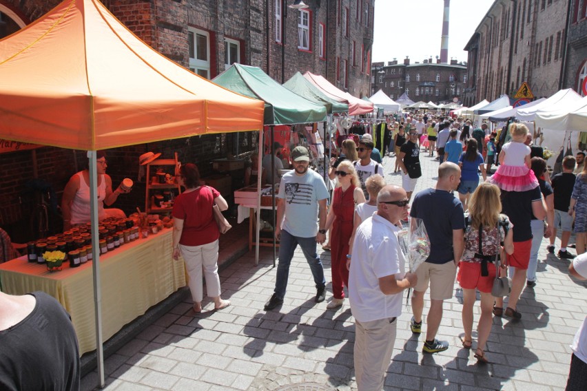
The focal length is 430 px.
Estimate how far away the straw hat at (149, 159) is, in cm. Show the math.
Edge pixels: (139, 165), (160, 152)
Actual size ≈ 33.8 cm
Apparent size = √((160 - 139)² + (165 - 152)²) = 25 px
Distance = focal length · actual size / apparent size = 430 · 33.8 / 25 = 581.4 cm
